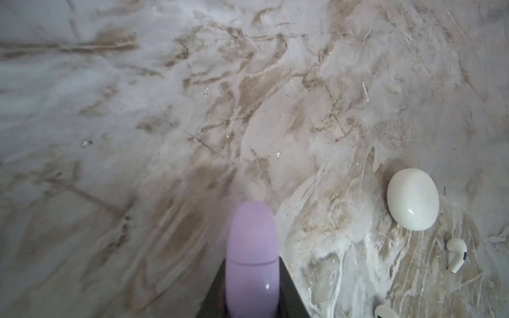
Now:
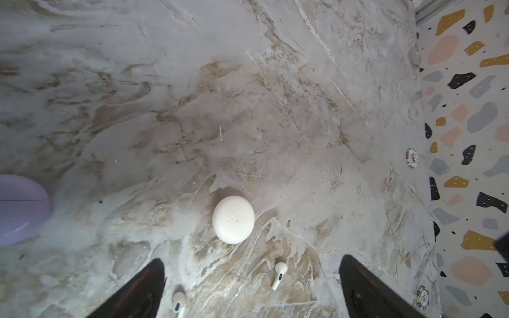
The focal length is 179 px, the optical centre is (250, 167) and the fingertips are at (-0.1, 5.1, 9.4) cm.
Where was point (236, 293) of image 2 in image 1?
[422, 287]
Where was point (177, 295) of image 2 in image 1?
[377, 309]
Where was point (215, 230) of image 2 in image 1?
[398, 217]
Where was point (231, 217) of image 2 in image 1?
[422, 197]
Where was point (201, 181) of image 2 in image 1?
[363, 160]
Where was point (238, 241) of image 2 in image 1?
[430, 225]
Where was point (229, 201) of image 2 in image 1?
[411, 177]
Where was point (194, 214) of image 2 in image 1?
[367, 204]
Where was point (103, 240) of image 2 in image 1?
[293, 265]
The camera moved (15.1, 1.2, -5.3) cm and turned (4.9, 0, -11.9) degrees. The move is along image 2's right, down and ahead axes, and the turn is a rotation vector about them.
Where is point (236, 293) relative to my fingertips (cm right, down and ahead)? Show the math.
Same point in image 1: (422, 287)
Lens distortion: small
Without the rotation = (422, 287) rotated by (-4.9, 0, 11.9) degrees = (403, 347)
Parallax in x = 403 - 236 = 167 px
Pixels from centre = 403 - 250 = 153 px
Depth = (focal length * move right - pixels from centre * move ahead) / parallax = (179 * 15.1 - 153 * (-5.3)) / 167 = (2702.9 - (-810.9)) / 167 = 3513.8 / 167 = 21.0 cm
Right of the camera: about -1.7 cm
Down from the camera: about 13.8 cm
From the fingertips = (right, down, depth) - fingertips = (-1.7, 13.8, 21.0) - (-0.1, 5.1, 9.4) = (-1.6, 8.7, 11.6) cm
Between the fingers? no
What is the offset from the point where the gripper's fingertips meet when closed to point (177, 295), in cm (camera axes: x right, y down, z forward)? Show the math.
Same point in image 1: (377, 309)
Lens distortion: small
Without the rotation = (377, 309) rotated by (-4.9, 0, 11.9) degrees = (351, 362)
Parallax in x = 351 - 177 = 174 px
Pixels from centre = 351 - 250 = 101 px
Depth = (focal length * move right - pixels from centre * move ahead) / parallax = (179 * 15.1 - 101 * (-5.3)) / 174 = (2702.9 - (-535.3)) / 174 = 3238.2 / 174 = 18.6 cm
Right of the camera: about -7.6 cm
Down from the camera: about 12.4 cm
From the fingertips = (right, down, depth) - fingertips = (-7.6, 12.4, 18.6) - (-0.1, 5.1, 9.4) = (-7.5, 7.3, 9.2) cm
Between the fingers? no
